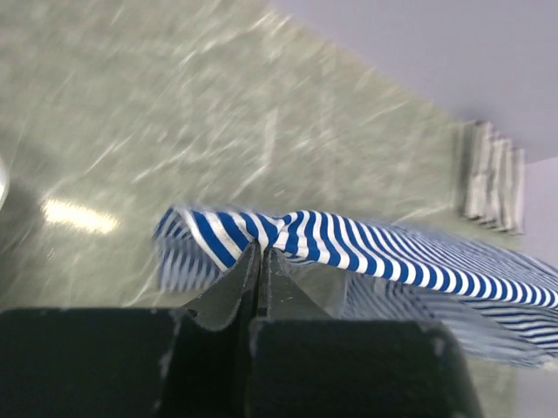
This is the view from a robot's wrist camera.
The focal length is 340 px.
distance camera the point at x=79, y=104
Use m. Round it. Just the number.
0.40
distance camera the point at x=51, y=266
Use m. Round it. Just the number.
0.36
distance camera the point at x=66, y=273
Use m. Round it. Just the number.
0.37
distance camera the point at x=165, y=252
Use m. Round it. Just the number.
0.42
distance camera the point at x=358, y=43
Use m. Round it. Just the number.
0.58
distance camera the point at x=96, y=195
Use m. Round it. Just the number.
0.39
